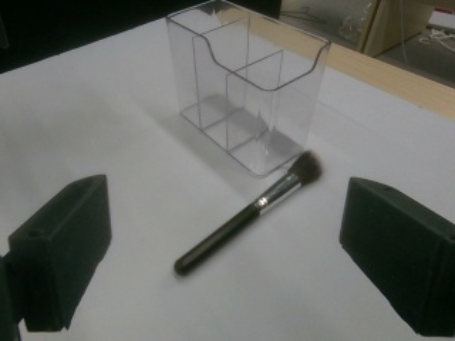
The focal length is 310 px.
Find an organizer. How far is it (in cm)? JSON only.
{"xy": [229, 88], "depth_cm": 23.2}
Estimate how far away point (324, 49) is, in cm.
20.7
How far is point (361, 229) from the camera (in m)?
0.089
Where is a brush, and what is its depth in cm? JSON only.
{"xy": [303, 174], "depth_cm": 25.8}
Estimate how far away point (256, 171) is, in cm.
26.4
